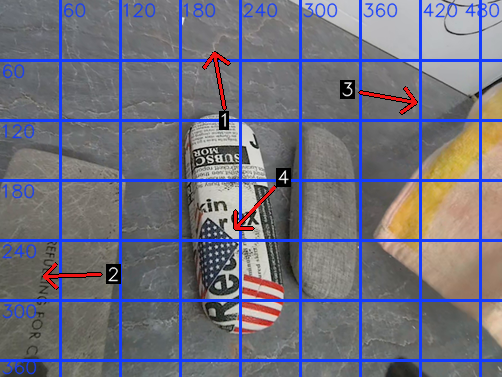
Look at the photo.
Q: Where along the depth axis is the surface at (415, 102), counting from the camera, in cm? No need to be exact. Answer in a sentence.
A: The surface at (415, 102) appears at a camera distance of 60 centimeters.
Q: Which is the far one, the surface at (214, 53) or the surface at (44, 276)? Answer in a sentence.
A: As for the surface at (214, 53) and the surface at (44, 276), the farther away is the surface at (214, 53).
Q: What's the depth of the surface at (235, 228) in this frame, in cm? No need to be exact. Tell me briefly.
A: The surface at (235, 228) is at a depth of 25 centimeters.
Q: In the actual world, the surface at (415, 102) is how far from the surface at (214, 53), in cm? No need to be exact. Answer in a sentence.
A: Measured in 3D, the distance from the surface at (415, 102) to the surface at (214, 53) is 38 centimeters.
